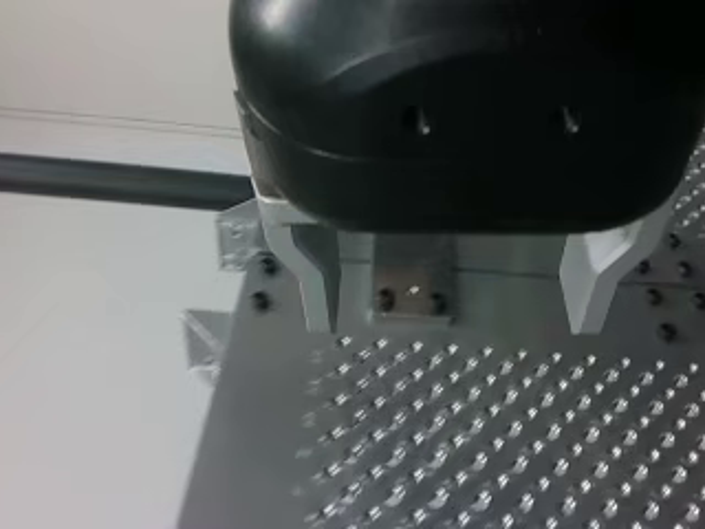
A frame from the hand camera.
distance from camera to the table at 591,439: 33.5cm.
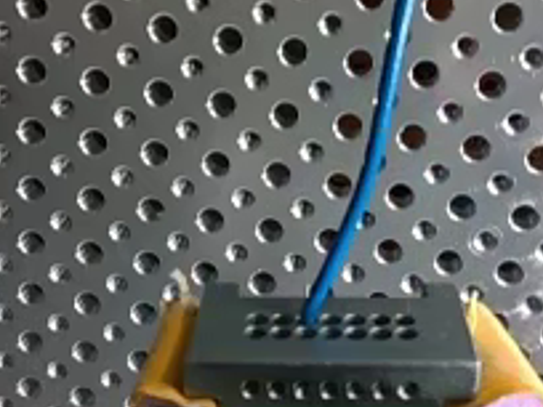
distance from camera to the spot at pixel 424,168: 25.0cm.
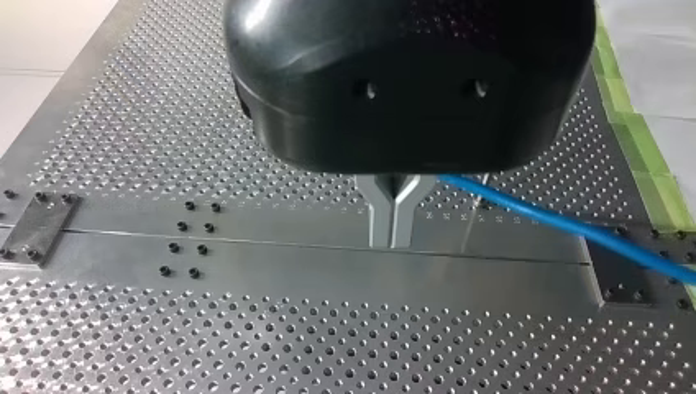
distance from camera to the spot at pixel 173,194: 58.9cm.
